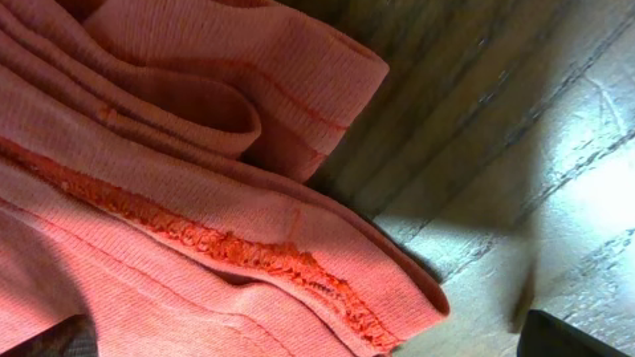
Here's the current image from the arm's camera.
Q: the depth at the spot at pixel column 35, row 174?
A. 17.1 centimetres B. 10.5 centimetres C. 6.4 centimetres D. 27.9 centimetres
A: C. 6.4 centimetres
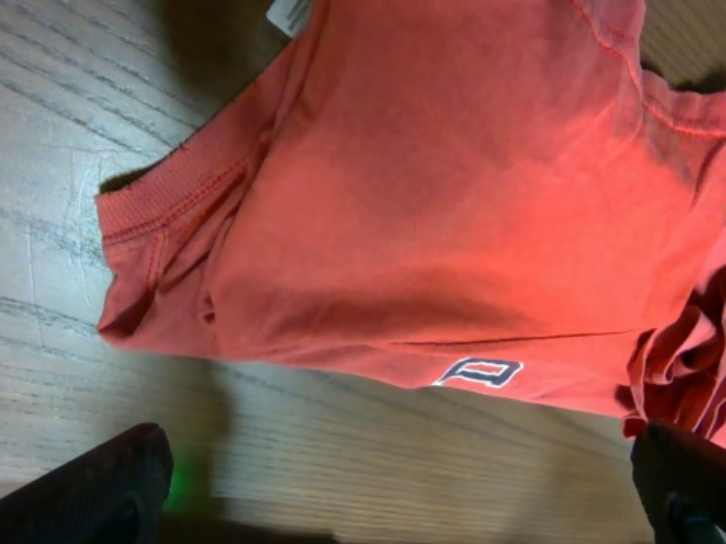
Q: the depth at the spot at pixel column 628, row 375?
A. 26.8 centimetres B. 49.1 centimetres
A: A. 26.8 centimetres
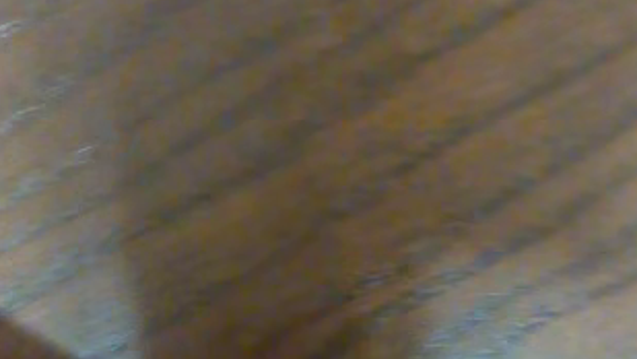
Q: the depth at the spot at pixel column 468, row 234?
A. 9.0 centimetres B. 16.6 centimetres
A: A. 9.0 centimetres
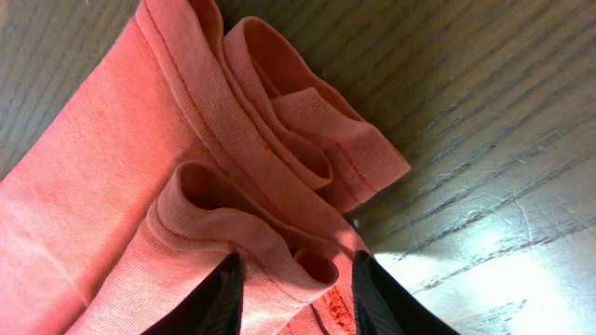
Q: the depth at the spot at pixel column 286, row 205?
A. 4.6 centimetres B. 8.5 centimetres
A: B. 8.5 centimetres
